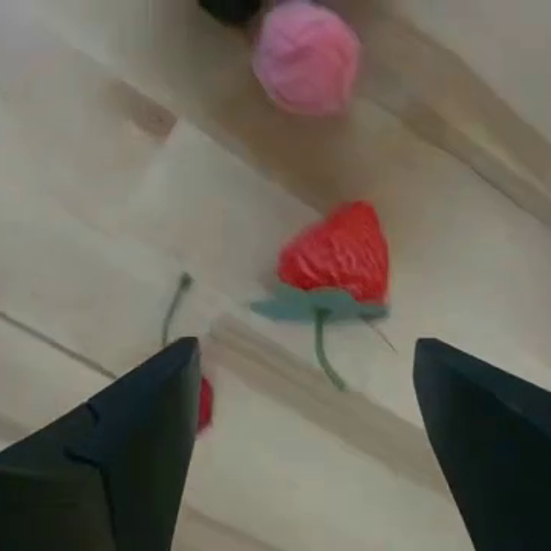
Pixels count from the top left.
Distance from the jaw tips to the red strawberry at (332, 268) along the approach axis in cm? Round it.
Approx. 3 cm.

Is the red strawberry at (332, 268) higher or lower than the gripper's aim point in the wrist camera, and by what distance in cm? Round it.
Up by 1 cm.

